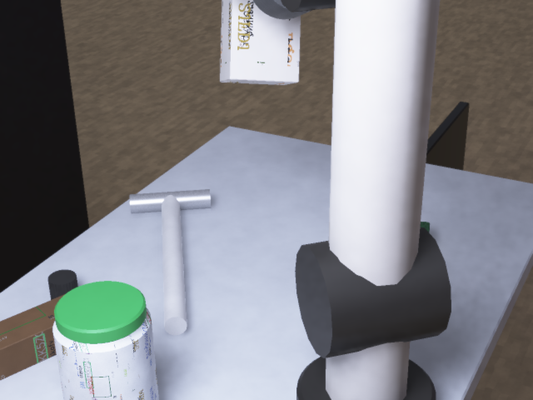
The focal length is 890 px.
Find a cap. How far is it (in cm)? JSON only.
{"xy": [62, 282], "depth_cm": 102.4}
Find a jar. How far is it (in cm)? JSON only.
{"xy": [105, 343], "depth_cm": 77.0}
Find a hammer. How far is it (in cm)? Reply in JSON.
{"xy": [171, 247], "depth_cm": 109.8}
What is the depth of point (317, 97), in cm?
381.4
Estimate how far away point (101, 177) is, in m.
3.155
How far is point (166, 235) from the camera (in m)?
1.127
